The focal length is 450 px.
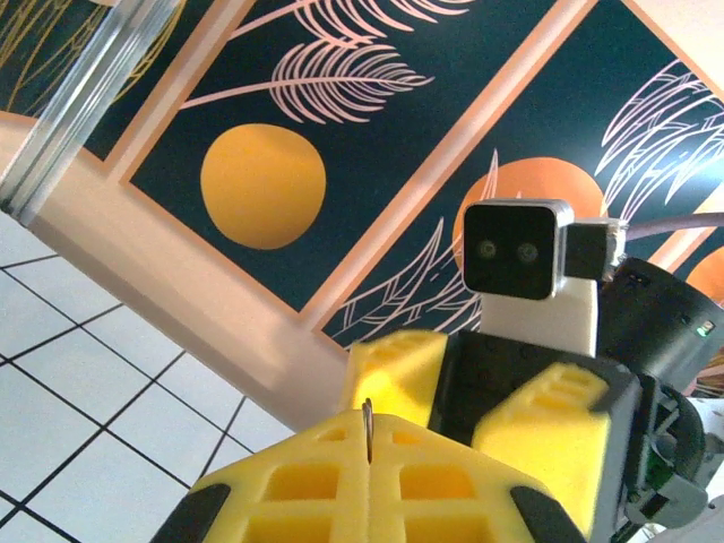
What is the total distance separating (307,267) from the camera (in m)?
0.661

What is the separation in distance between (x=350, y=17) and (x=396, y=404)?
581mm

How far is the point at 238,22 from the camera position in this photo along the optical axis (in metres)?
0.592

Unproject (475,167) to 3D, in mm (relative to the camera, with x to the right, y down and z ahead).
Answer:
(164, -150, 633)

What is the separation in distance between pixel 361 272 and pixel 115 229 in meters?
0.362

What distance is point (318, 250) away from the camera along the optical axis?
65.6cm

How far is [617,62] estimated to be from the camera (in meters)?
0.603

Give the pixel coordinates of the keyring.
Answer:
[368,421]

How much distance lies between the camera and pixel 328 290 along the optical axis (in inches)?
26.29

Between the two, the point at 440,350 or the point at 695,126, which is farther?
the point at 695,126

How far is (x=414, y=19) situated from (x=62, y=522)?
65.0 centimetres

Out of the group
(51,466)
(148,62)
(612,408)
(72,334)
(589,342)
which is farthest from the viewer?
(148,62)

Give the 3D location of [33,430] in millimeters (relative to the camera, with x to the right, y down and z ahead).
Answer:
(-260, 125, 353)

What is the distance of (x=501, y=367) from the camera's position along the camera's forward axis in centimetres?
19.3

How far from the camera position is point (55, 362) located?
424 millimetres

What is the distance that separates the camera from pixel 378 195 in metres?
0.640

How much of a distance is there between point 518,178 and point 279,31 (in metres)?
0.385

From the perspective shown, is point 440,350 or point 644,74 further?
point 644,74
